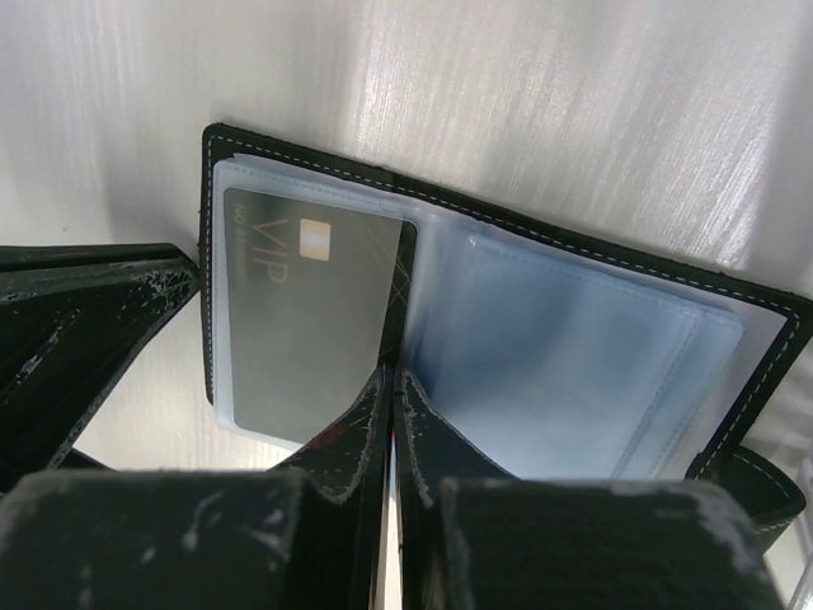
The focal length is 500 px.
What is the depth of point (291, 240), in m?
0.136
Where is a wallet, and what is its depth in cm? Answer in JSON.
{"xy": [582, 356], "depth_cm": 12.2}
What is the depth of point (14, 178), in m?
0.181
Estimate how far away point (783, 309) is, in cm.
10.6
